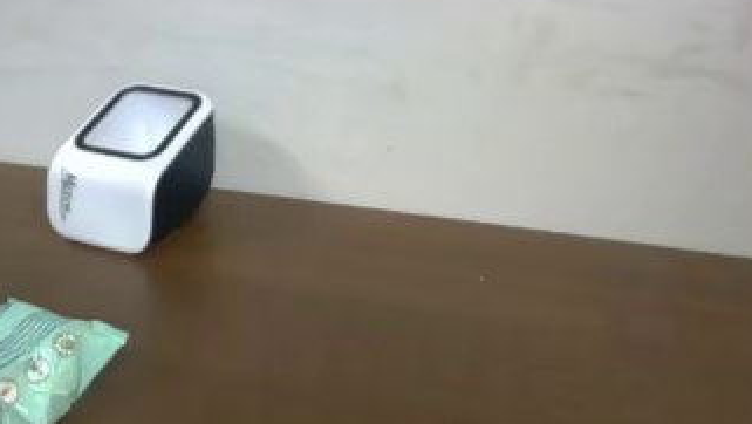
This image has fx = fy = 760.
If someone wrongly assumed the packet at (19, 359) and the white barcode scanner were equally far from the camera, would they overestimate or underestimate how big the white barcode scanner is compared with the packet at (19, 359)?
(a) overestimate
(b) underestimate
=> b
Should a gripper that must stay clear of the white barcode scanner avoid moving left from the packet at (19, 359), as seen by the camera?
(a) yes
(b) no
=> b
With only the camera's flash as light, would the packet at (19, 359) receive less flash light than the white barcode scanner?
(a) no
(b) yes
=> a
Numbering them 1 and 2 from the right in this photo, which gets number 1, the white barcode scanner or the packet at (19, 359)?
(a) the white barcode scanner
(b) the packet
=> a
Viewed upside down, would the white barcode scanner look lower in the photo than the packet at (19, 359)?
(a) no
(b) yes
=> b
